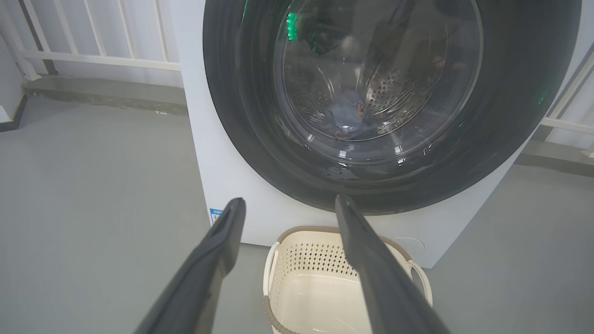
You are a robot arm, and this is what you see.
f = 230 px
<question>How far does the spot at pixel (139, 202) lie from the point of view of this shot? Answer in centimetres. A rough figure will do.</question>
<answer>About 67 centimetres.</answer>
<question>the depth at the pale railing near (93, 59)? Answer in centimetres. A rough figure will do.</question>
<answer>About 104 centimetres.</answer>
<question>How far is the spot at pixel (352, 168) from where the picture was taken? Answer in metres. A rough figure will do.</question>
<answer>About 0.39 metres.</answer>
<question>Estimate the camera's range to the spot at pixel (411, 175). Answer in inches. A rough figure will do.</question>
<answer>About 15 inches.</answer>
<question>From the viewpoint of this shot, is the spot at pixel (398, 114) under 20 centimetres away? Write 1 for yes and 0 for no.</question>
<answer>0</answer>
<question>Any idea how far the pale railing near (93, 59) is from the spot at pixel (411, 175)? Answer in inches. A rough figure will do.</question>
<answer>About 58 inches.</answer>
